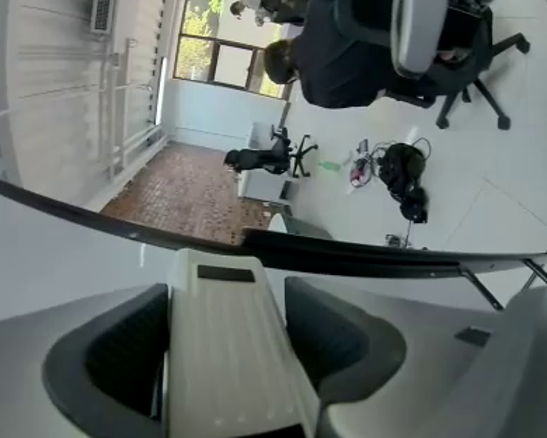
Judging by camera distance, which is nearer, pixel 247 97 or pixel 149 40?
pixel 149 40

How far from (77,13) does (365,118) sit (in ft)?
10.66

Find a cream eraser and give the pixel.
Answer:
(234, 382)

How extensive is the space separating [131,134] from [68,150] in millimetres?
1674

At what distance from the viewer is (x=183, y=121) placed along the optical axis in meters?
4.25

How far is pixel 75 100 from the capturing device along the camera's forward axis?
4.916 feet

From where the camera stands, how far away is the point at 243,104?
4.33 m

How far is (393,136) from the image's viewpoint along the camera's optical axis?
61.98 inches

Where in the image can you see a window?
[213, 32]

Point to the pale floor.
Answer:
(453, 194)

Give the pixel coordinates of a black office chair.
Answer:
(365, 11)

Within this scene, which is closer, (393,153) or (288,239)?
(288,239)

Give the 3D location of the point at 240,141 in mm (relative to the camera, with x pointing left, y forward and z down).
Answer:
(747, 4761, -1843)

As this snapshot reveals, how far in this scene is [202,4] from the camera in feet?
10.01

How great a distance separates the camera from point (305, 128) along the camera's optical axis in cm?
352.8

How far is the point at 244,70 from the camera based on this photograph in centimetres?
407.6

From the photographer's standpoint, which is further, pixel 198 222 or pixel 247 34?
pixel 247 34

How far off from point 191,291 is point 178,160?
4510mm

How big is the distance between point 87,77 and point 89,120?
57.4 centimetres

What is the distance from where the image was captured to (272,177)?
3.53 m

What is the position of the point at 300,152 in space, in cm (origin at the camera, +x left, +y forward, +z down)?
(-43.7, 315.3, -99.5)
